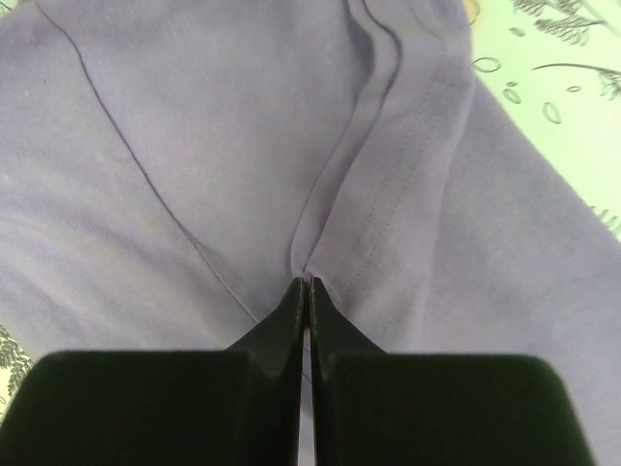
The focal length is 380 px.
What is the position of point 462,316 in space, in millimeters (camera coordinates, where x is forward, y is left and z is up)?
(152, -61, -32)

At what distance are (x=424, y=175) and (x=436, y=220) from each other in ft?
0.060

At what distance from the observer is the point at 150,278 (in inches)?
6.35

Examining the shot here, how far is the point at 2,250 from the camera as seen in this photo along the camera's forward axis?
0.544 ft

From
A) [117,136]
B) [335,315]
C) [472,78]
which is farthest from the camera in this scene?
[117,136]

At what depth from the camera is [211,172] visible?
0.514ft

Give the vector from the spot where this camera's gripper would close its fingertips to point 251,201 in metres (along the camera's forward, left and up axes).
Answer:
(0.007, 0.023, 0.034)

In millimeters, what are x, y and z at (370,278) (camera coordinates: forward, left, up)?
(148, -23, -16)

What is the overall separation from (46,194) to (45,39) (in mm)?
65

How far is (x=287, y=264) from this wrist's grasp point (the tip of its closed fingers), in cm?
1.4

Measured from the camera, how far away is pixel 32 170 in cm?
16.2

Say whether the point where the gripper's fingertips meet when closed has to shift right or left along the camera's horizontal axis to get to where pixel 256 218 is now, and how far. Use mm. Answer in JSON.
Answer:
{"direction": "left", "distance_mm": 21}

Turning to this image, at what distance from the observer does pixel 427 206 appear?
146mm

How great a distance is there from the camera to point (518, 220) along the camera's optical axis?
5.75 inches

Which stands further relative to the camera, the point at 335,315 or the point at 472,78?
the point at 472,78

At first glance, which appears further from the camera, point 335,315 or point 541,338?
point 541,338

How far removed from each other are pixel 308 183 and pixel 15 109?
5.12 inches

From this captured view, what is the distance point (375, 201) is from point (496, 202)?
4.7 centimetres

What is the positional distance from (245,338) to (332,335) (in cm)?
2.0

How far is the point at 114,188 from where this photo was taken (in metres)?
0.160

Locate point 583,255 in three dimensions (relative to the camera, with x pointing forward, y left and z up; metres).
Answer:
(0.148, -0.107, -0.007)

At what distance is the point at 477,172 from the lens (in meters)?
0.144

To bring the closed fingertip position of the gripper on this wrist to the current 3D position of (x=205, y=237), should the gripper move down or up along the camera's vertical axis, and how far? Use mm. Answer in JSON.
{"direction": "up", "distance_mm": 19}

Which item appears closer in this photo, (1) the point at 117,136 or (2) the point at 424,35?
(2) the point at 424,35

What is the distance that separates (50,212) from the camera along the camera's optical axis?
16.2cm

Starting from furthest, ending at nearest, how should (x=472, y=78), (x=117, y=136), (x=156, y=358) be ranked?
(x=117, y=136), (x=472, y=78), (x=156, y=358)

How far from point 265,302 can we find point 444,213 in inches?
3.17
